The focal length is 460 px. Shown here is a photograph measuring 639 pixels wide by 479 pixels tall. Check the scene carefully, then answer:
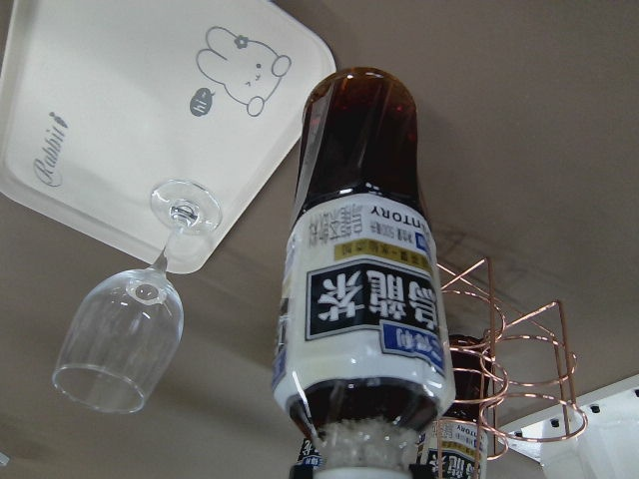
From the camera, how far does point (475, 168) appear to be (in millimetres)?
401

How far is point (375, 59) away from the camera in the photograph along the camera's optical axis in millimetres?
344

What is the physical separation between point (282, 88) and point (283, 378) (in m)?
0.268

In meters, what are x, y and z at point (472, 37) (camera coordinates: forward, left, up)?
(0.327, -0.108, 0.142)

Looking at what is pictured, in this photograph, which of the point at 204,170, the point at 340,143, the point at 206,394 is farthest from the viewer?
the point at 206,394

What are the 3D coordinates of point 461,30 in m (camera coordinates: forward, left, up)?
(0.325, -0.099, 0.146)

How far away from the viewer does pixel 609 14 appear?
0.309 m

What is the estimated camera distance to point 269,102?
0.372 meters

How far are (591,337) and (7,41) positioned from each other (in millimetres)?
652

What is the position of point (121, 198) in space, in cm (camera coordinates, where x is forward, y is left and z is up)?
(45.7, 19.7, 4.0)

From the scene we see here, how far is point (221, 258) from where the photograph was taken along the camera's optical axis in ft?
1.663

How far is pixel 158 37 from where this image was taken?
13.56 inches

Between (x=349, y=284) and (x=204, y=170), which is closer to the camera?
(x=349, y=284)

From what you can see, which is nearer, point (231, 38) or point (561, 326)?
point (231, 38)

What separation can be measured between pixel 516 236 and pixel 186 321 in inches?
15.95

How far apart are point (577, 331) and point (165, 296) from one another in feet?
1.516

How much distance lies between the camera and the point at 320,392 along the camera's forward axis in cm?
14.1

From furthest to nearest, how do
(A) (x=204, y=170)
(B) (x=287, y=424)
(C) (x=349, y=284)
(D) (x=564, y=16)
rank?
1. (B) (x=287, y=424)
2. (A) (x=204, y=170)
3. (D) (x=564, y=16)
4. (C) (x=349, y=284)

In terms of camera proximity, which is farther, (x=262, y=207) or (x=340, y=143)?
(x=262, y=207)

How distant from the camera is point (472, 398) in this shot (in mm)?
468

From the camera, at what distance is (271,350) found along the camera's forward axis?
2.040ft

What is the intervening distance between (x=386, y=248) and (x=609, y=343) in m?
0.514

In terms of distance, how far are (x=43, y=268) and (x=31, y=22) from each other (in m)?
0.302
